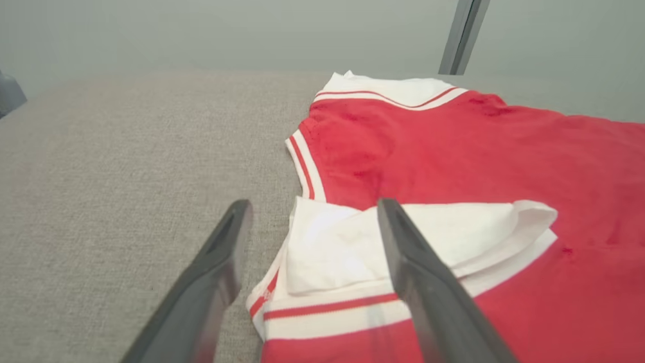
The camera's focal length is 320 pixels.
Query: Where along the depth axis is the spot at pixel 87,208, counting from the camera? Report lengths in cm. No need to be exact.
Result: 20 centimetres
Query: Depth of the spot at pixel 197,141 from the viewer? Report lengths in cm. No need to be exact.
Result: 26 centimetres
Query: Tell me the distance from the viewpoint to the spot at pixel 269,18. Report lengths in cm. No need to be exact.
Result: 63 centimetres
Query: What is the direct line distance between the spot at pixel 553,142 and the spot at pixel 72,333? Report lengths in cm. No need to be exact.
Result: 35 centimetres
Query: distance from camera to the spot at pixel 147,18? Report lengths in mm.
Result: 611 millimetres
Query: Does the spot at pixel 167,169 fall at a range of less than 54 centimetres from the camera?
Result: yes
